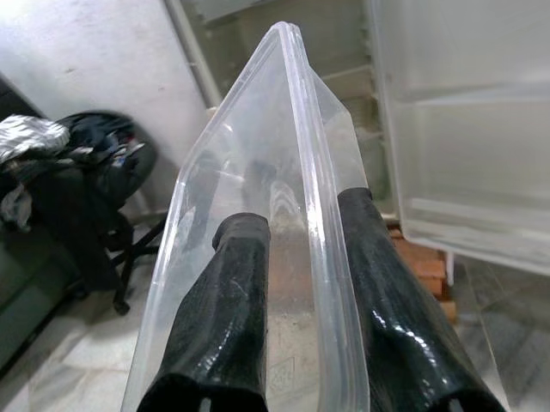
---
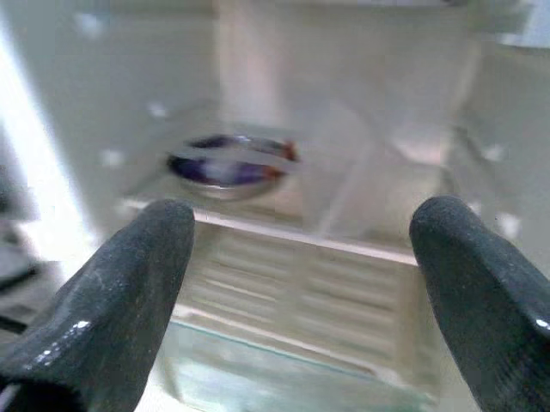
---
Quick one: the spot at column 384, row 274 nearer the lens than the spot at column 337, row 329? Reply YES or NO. NO
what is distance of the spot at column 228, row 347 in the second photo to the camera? roughly 38.8 cm
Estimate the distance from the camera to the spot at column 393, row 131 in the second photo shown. roughly 44.4 cm
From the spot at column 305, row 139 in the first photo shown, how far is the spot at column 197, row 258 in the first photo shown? roughly 10.2 cm
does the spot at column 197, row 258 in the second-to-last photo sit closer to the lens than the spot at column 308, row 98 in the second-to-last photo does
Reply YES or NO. NO
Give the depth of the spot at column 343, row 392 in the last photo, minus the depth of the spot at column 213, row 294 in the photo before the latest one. 28.8 cm
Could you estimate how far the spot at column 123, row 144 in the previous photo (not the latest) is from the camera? roughly 135.0 cm
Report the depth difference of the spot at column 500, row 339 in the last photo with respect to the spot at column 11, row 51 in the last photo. roughly -16.8 cm
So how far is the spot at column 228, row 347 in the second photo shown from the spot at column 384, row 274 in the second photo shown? roughly 21.9 cm
